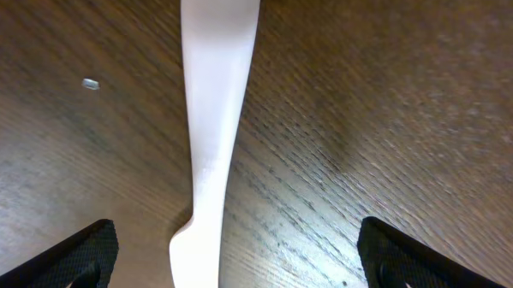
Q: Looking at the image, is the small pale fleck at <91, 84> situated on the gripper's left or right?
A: left
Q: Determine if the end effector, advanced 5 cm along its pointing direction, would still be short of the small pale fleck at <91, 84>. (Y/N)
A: N
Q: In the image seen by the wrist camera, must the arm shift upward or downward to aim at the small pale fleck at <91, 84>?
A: up
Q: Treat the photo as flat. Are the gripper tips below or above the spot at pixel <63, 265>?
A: above
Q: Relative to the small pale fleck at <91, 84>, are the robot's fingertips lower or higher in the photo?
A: lower
